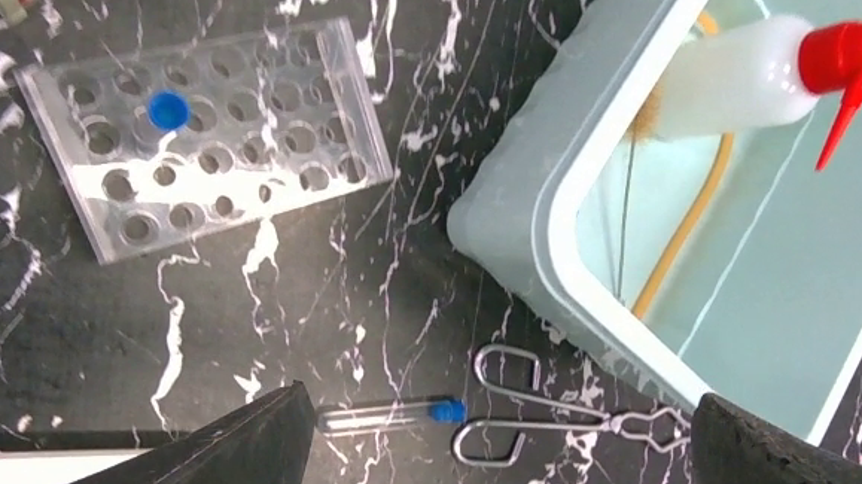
**Question:** If the small blue cap seen at (x=168, y=107) stays put and the red-nozzled wash bottle seen at (x=748, y=78) is nudged so they touch, which way is the red-nozzled wash bottle seen at (x=748, y=78) nudged, right or left, as the camera sees it?
A: left
B: right
**Answer:** A: left

**Question:** To move the red-nozzled wash bottle seen at (x=748, y=78) onto the spot of the small blue cap seen at (x=168, y=107) by the shortest path, which way does it go in the image, right or left?
A: left
B: right
**Answer:** A: left

**Question:** Which side of the gripper, left or right, faces away from the red cap seen at (x=849, y=48) in the camera image?
A: right
B: left
**Answer:** B: left

**Question:** Is the red cap seen at (x=849, y=48) closer to the left or right edge of the photo?
A: left
B: right
**Answer:** B: right

